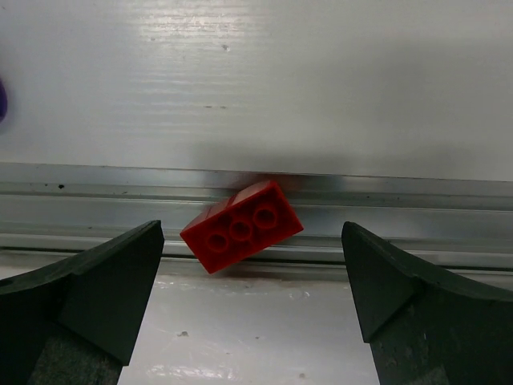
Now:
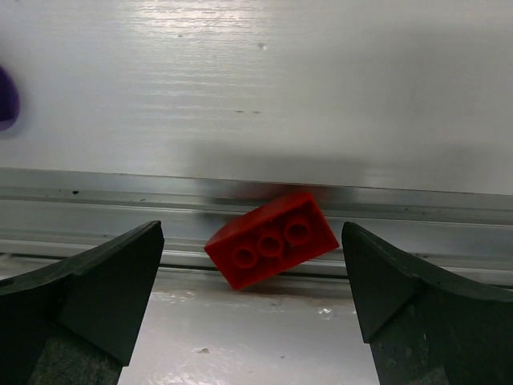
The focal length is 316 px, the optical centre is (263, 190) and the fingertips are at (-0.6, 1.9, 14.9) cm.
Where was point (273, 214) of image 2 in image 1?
[241, 200]
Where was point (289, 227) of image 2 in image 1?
[257, 212]
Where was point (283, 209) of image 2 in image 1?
[250, 196]
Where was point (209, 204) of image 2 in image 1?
[186, 194]
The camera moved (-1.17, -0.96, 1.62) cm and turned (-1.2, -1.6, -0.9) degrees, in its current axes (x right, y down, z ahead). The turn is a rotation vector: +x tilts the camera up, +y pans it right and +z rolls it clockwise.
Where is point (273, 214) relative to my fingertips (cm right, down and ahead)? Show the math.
Same point in image 1: (241, 200)
Lens distortion: small
With the camera's turn undone = (241, 200) rotated by (1.2, 1.6, 0.9) degrees = (250, 193)
Disparity in x = 250 - 273 = -23 px
Pixels from centre = 250 - 263 = -13 px
Depth = (focal length × move right - pixels from centre × move ahead) / disparity = (316 × (-1.17) - (-13) × 1.62) / (-23) = (-369.72 - (-21.06)) / (-23) = -348.66 / (-23) = 15.2 cm
Right of the camera = (x - centre x) × depth / focal length = (273 - 263) × 15.2 / 316 = 0.5 cm
Down from the camera = (y - centre y) × depth / focal length = (214 - 190) × 15.2 / 316 = 1.2 cm
Offset = (right, down, depth) - fingertips = (0.5, 1.2, 15.2) - (-0.6, 1.9, 14.9) = (1.1, -0.7, 0.3) cm
Would the fingertips close on that exact spot? maybe
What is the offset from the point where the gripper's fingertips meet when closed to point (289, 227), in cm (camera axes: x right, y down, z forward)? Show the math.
Same point in image 1: (257, 212)
Lens distortion: small
With the camera's turn undone = (257, 212) rotated by (1.2, 1.6, 0.9) degrees = (266, 205)
Disparity in x = 266 - 289 = -23 px
Pixels from centre = 266 - 263 = 3 px
Depth = (focal length × move right - pixels from centre × move ahead) / disparity = (316 × (-1.17) - 3 × 1.62) / (-23) = (-369.72 - 4.86) / (-23) = -374.58 / (-23) = 16.3 cm
Right of the camera = (x - centre x) × depth / focal length = (289 - 263) × 16.3 / 316 = 1.3 cm
Down from the camera = (y - centre y) × depth / focal length = (227 - 190) × 16.3 / 316 = 1.9 cm
Offset = (right, down, depth) - fingertips = (1.3, 1.9, 16.3) - (-0.6, 1.9, 14.9) = (1.9, 0.0, 1.4) cm
Would the fingertips close on that exact spot? maybe
